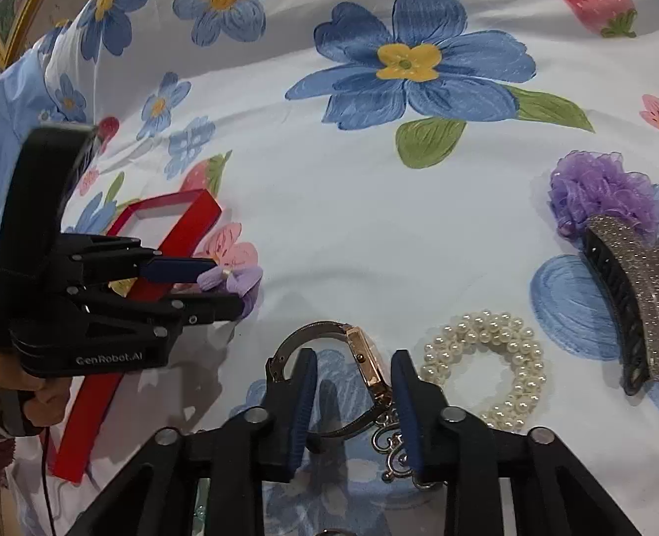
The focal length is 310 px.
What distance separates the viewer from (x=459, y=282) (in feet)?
0.475

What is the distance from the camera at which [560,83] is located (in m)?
0.200

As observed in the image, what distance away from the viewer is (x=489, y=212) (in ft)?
0.531

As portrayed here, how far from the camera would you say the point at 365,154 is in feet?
0.727

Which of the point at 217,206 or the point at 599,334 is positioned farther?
the point at 217,206

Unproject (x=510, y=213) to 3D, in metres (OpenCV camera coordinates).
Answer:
(0.107, -0.033, 0.157)

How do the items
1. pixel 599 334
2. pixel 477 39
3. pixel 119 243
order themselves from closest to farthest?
pixel 599 334 < pixel 119 243 < pixel 477 39

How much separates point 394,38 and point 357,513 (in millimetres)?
440

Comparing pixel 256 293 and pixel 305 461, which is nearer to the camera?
pixel 305 461

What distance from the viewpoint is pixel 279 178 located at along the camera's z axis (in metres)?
0.245

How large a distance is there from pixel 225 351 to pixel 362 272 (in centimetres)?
9.5

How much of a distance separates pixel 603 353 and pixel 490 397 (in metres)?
0.063

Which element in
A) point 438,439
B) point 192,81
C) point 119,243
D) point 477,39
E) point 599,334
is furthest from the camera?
point 192,81

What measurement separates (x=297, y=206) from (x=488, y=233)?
131 mm

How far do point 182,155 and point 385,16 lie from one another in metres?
0.334

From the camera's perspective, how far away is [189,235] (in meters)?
0.238

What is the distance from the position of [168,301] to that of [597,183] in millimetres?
248

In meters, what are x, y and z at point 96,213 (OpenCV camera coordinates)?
(-0.416, -0.100, 0.417)

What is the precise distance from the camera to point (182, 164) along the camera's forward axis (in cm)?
37.5

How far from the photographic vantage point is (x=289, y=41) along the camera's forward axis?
1.095ft

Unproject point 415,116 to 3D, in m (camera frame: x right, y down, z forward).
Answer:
(0.073, -0.133, 0.235)

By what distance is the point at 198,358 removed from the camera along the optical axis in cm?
17.6

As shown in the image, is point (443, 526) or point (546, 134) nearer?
point (443, 526)
